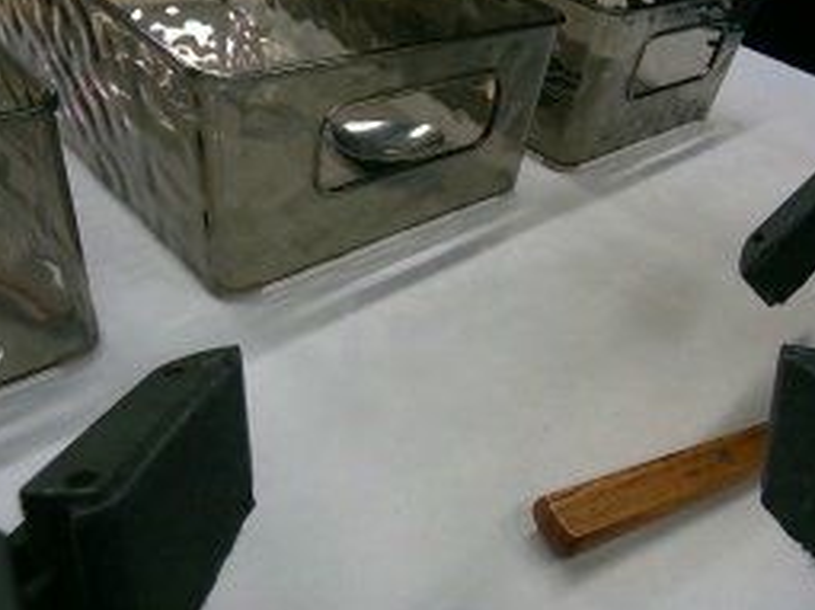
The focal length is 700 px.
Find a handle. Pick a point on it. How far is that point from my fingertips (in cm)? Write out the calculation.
Where the fingertips would meet: pixel (512, 382), depth ≈ 11.4 cm
Handle: pixel (656, 487), depth ≈ 18.6 cm
Forward = object depth − fingertip depth = 18.6 − 11.4 = 7.2 cm
Right of the fingertips ≈ 4.5 cm
Down from the fingertips ≈ 3.3 cm
Distance = √(forward² + right² + down²) = √(7.2² + 4.5² + 3.3²) = 9.1 cm
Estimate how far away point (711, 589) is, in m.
0.18
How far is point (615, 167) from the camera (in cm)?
35.0
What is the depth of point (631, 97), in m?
0.34
